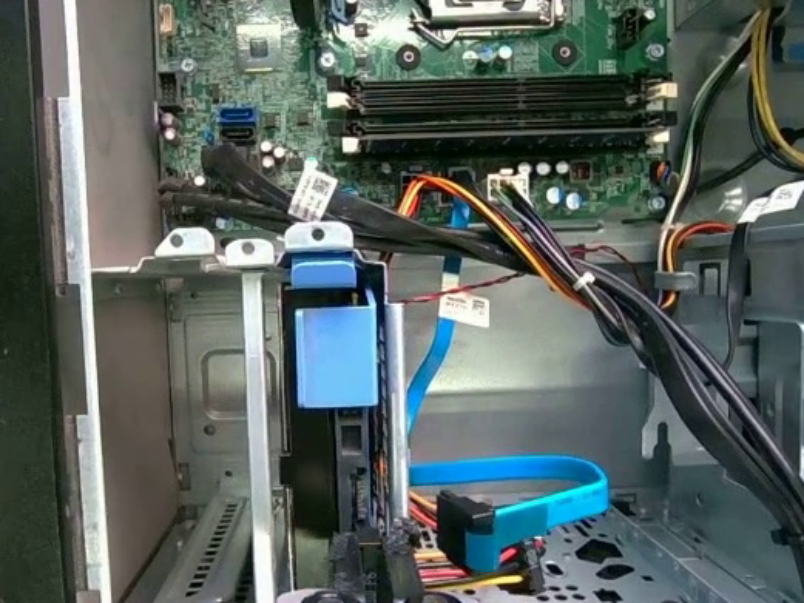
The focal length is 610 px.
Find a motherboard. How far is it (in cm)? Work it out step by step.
Position in the image: (383, 62)
Endpoints: (159, 82), (668, 82)
Size in pixels = 668 - 159 = 509 px
True size ≈ 23.4 cm
Depth = focal length × true size / size in pixels = 610 × 23.4 / 509 = 28.0 cm
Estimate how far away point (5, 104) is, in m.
0.14
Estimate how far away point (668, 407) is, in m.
0.26
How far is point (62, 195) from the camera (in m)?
0.14
